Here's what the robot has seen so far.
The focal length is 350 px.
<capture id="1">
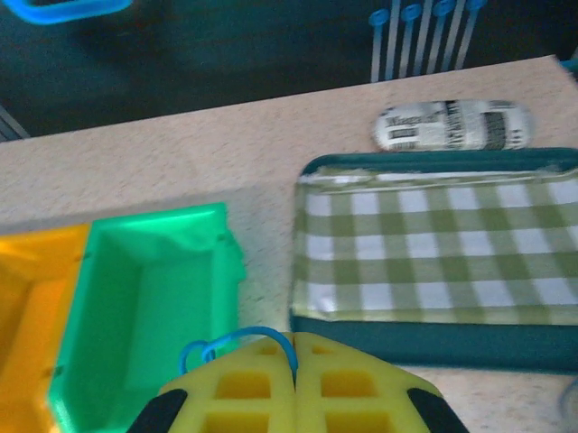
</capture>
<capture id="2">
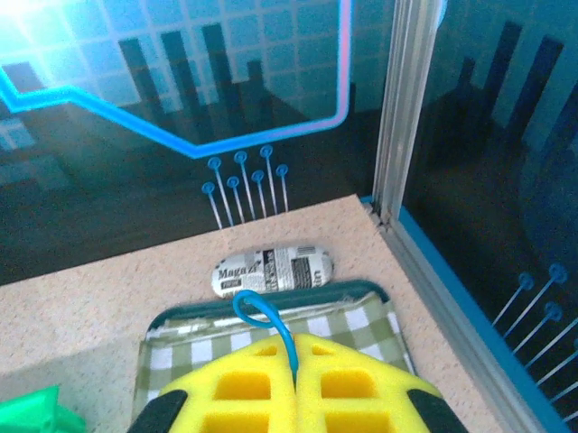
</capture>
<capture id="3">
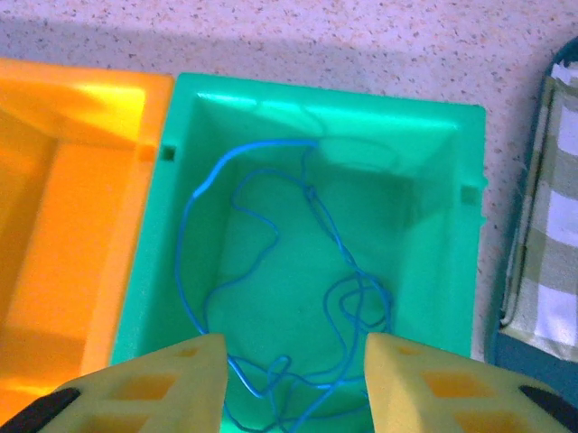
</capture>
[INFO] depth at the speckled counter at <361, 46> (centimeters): 22.5
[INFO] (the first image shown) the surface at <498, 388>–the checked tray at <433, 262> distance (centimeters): 10.8
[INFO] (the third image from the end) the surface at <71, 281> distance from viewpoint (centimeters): 27.7
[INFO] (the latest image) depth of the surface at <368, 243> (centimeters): 19.7
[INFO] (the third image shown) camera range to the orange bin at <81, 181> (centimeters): 21.7
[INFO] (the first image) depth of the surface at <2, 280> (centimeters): 33.3
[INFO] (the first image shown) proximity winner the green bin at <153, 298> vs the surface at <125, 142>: green bin at <153, 298>
